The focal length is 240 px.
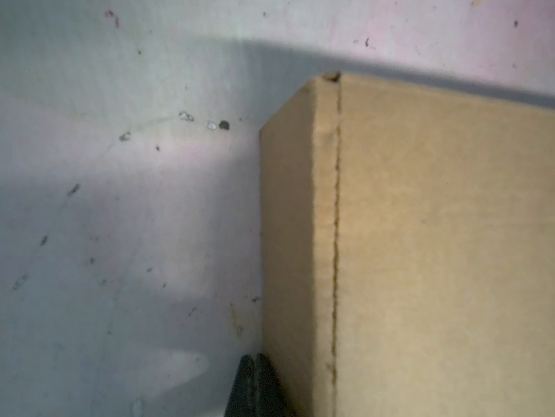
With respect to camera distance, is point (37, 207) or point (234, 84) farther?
point (234, 84)

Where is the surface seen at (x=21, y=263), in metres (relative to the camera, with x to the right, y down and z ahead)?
(-0.080, 0.016, 0.065)

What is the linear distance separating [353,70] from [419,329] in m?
0.10

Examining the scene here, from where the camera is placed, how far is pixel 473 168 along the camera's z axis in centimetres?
8.2

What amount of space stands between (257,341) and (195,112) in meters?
0.09

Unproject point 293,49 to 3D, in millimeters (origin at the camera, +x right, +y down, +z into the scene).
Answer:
(5, -59, 101)

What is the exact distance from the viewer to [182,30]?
3.33 inches

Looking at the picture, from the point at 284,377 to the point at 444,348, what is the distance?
50 millimetres

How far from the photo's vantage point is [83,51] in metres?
0.07

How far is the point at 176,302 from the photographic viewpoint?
8.3cm

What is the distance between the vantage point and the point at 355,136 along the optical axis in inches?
2.62

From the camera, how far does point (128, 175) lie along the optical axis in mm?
77

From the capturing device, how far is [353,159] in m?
0.07

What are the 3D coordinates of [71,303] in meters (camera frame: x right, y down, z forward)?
(-0.069, 0.029, 0.070)

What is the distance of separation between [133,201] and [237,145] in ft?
0.14

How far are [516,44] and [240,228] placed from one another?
0.600 feet

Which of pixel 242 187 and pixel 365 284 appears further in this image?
pixel 242 187

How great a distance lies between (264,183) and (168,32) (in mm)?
59

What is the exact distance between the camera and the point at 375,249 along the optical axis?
0.07 m

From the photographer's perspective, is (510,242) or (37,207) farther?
(510,242)

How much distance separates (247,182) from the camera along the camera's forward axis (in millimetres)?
94
